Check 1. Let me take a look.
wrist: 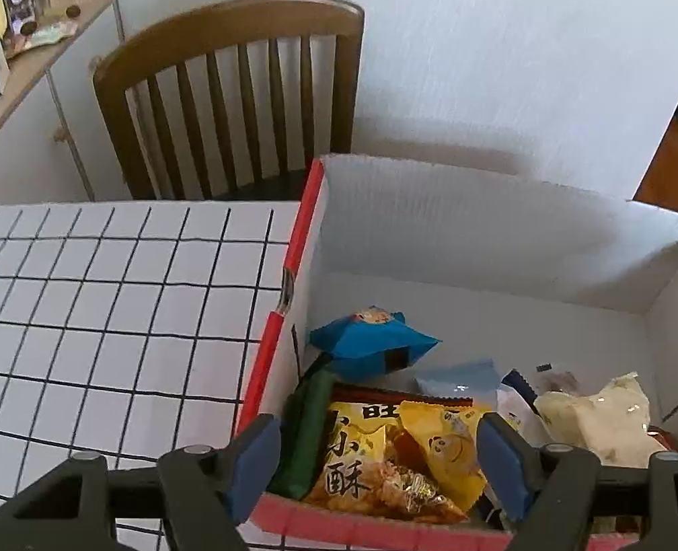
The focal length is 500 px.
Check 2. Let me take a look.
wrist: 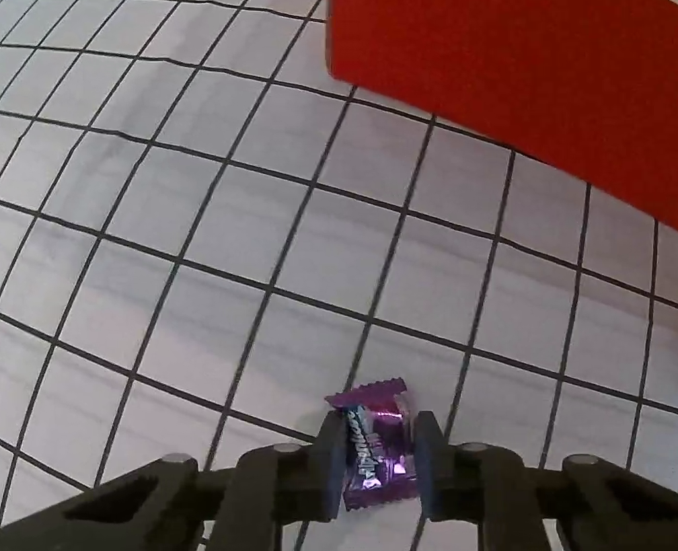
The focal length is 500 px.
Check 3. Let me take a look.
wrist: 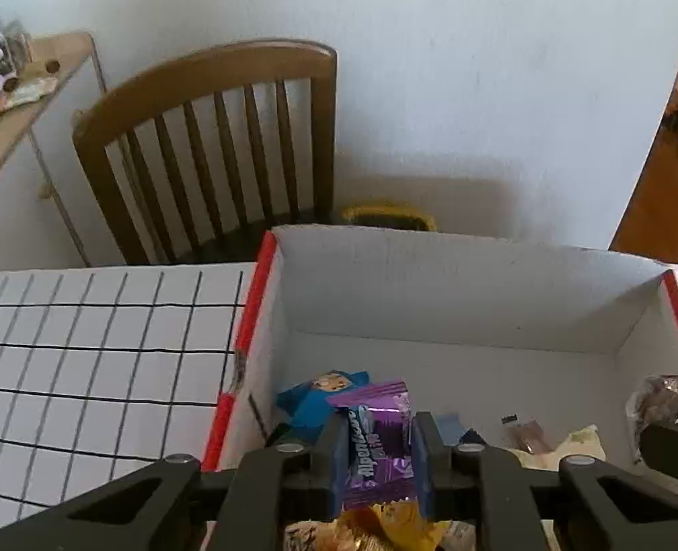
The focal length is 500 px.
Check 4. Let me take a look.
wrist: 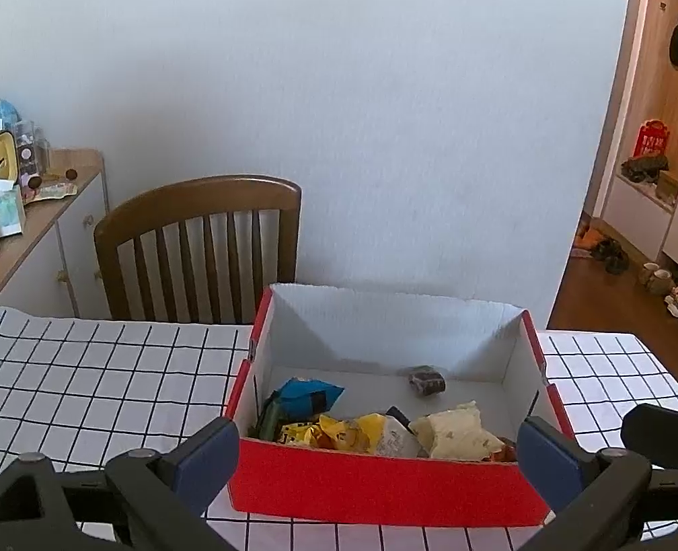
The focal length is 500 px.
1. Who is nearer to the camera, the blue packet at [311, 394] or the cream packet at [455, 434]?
The cream packet.
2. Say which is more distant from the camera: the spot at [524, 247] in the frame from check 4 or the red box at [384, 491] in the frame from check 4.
The spot at [524, 247] in the frame from check 4.
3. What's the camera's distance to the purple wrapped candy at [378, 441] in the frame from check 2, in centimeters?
About 14.4 cm.
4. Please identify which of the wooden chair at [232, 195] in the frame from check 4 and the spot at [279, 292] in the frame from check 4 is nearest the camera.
The spot at [279, 292] in the frame from check 4.
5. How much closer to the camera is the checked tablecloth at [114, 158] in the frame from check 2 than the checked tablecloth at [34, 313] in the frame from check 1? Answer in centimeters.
15.7 cm.
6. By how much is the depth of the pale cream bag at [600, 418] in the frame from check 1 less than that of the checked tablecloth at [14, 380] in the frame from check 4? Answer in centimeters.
27.2 cm.
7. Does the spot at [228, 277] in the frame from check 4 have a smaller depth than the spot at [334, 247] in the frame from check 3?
No.
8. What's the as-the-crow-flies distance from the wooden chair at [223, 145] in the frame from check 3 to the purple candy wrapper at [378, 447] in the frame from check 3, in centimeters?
About 80.2 cm.
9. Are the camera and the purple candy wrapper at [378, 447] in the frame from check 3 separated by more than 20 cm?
No.
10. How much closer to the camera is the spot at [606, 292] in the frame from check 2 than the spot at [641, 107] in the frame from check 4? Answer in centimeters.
237.2 cm.
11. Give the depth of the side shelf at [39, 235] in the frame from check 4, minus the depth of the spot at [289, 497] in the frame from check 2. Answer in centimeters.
69.2 cm.
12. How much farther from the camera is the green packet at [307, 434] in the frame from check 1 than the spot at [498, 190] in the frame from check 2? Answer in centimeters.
4.7 cm.
